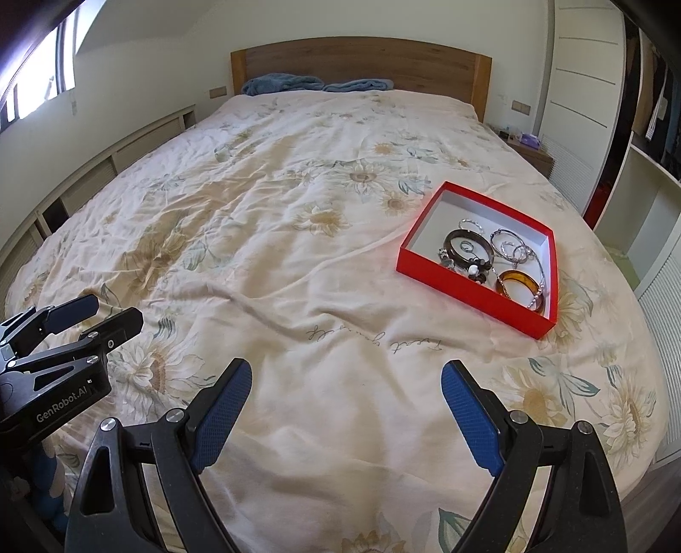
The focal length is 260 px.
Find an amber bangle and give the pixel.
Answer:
[519, 278]

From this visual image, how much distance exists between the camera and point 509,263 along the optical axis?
32.5 cm

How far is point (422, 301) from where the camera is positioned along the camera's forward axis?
11.02 inches

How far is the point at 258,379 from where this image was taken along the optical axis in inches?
8.53

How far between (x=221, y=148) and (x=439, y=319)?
2.447 feet

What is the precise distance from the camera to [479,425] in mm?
72

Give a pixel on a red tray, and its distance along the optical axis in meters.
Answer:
(463, 286), 0.263 meters

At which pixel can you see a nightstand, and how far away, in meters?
(531,153), 1.268 meters

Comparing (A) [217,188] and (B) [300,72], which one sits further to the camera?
(B) [300,72]

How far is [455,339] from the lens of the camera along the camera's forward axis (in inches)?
9.37

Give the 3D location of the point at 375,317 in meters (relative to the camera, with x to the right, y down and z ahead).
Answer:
(0.028, 0.027, 0.261)

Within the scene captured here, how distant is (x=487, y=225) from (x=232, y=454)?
17.72 inches

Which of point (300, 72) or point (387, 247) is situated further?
point (300, 72)

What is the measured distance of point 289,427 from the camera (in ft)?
0.60

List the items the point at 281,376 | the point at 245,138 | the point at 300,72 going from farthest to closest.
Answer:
the point at 300,72 > the point at 245,138 > the point at 281,376

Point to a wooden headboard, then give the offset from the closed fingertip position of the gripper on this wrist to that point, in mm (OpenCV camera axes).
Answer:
(362,64), offset (104, -1560, 1150)

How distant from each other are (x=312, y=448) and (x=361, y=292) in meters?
0.17

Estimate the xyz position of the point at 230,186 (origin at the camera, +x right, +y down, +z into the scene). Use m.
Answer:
(-0.230, -0.205, 0.452)

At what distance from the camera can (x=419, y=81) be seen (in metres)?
1.32

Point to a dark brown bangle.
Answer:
[452, 238]

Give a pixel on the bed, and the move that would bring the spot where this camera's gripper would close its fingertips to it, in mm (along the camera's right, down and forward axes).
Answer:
(277, 204), offset (-120, -183, 293)

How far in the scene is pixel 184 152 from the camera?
72.5cm

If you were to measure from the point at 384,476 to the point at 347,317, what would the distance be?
0.16 m
